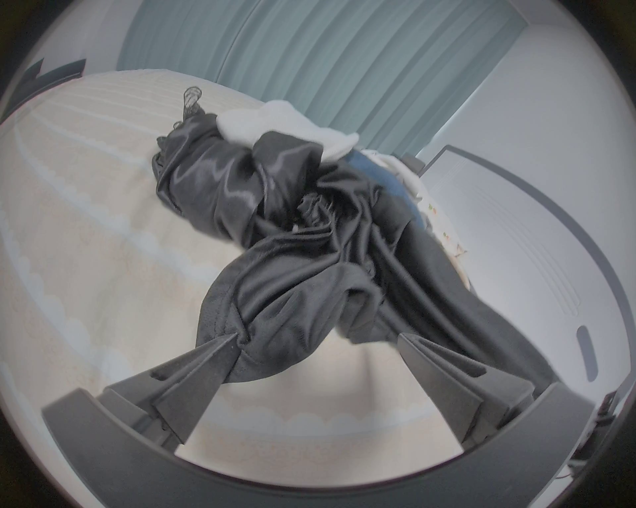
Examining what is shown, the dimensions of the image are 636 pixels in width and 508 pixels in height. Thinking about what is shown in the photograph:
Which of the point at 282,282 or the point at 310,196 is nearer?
the point at 282,282

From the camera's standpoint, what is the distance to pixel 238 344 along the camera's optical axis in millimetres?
81

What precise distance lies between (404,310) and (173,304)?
18.9 cm

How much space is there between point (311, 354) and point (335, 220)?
118 millimetres

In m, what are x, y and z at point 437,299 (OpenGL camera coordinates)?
(0.105, -0.040, -0.129)

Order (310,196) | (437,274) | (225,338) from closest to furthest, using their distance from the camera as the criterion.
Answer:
(225,338) → (437,274) → (310,196)

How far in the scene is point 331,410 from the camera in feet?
0.29

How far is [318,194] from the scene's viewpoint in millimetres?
169

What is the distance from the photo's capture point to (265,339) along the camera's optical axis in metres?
0.09

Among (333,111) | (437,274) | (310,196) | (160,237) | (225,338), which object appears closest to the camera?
(225,338)

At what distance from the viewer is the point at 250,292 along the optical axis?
3.95 inches

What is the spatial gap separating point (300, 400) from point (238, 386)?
0.126 feet

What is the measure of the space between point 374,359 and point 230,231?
15.8cm

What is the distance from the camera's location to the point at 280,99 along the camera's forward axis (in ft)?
3.27

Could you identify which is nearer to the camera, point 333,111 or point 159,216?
point 159,216

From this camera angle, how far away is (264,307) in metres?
0.10

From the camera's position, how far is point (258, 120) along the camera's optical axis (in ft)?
0.50

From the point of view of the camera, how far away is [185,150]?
11.6cm

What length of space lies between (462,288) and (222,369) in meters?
0.19

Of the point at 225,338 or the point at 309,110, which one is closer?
the point at 225,338

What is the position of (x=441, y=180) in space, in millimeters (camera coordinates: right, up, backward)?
(698, 413, -798)

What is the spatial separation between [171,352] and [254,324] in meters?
0.05

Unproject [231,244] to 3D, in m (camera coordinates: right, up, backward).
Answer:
(-0.069, 0.007, -0.130)
